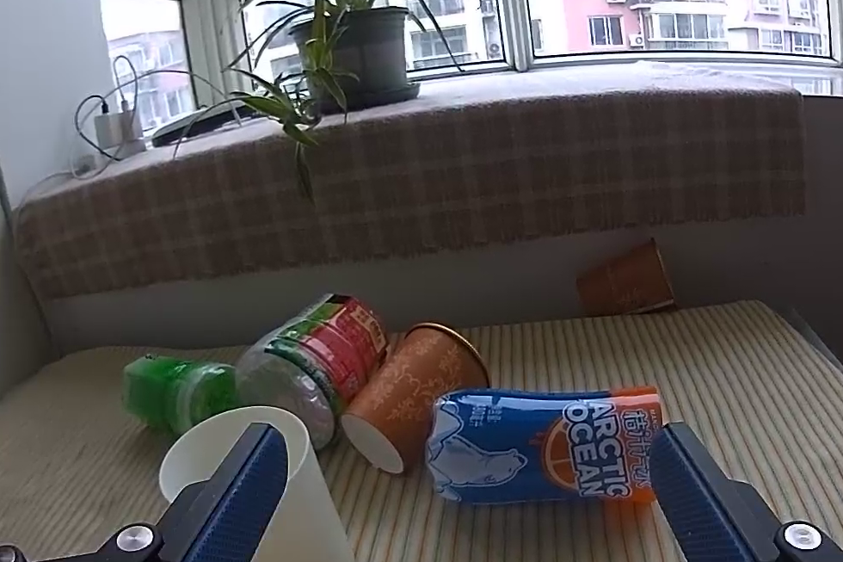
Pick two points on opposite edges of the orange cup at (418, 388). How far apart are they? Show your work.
True span ~ 9.9 cm
Edges: (361, 454), (464, 337)
Span in the image = sqrt((464 - 361)**2 + (454 - 337)**2) = 156 px
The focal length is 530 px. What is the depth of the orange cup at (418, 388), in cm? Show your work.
Distance from the camera = focal length * true span / span in the image = 530 * 9.9 / 156 = 33.6 cm
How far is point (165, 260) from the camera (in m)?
0.51
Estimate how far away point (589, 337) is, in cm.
43.8
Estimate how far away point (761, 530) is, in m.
0.07
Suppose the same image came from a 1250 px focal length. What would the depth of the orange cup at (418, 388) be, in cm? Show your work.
Distance from the camera = focal length * true span / span in the image = 1250 * 9.9 / 156 = 79.3 cm
